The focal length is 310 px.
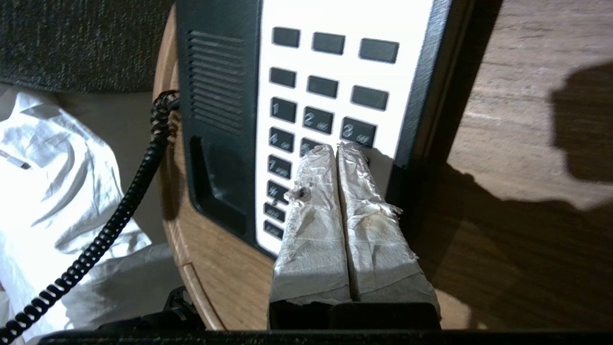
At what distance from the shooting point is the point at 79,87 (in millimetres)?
454

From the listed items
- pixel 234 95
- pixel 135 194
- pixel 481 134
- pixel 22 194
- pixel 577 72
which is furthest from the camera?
pixel 22 194

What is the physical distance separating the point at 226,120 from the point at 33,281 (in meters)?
0.655

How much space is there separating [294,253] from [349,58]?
74 mm

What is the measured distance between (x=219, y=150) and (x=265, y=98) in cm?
5.6

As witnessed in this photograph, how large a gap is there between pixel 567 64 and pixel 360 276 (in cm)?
11.0

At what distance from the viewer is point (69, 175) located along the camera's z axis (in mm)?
497

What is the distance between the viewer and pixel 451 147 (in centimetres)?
13.9

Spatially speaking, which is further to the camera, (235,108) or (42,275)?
(42,275)

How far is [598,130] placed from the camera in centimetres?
10.8

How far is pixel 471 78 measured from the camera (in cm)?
12.8

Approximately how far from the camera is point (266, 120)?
0.147 metres

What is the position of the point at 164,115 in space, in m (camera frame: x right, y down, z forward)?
(-0.119, -0.051, 0.258)

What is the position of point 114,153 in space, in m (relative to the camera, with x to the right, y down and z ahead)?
(-0.321, -0.038, 0.513)

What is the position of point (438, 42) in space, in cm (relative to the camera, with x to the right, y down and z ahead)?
(4.2, -4.1, 9.4)

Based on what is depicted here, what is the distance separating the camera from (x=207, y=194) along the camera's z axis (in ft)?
0.704

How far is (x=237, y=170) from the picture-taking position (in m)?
0.180

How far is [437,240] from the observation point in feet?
0.502

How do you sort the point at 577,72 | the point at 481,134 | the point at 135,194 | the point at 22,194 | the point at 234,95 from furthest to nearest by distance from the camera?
1. the point at 22,194
2. the point at 135,194
3. the point at 234,95
4. the point at 481,134
5. the point at 577,72

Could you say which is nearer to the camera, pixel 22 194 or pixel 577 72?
pixel 577 72

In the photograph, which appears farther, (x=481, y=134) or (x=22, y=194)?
(x=22, y=194)

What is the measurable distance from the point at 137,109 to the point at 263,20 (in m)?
0.517
